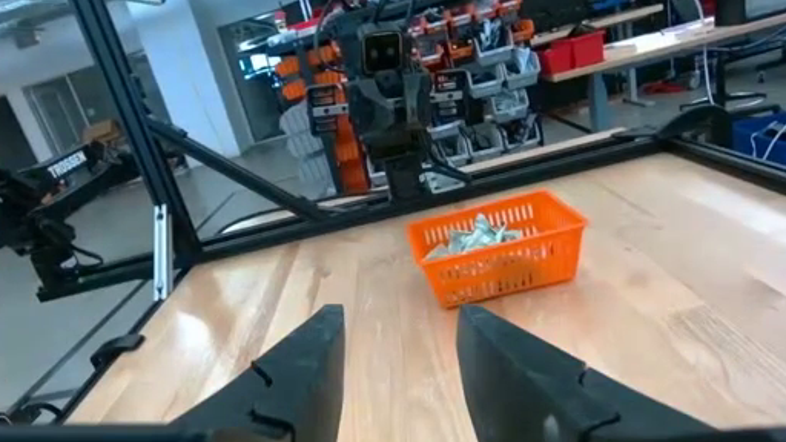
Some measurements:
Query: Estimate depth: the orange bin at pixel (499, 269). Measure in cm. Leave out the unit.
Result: 43.9
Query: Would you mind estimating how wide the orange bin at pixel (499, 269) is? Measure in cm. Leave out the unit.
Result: 14.1
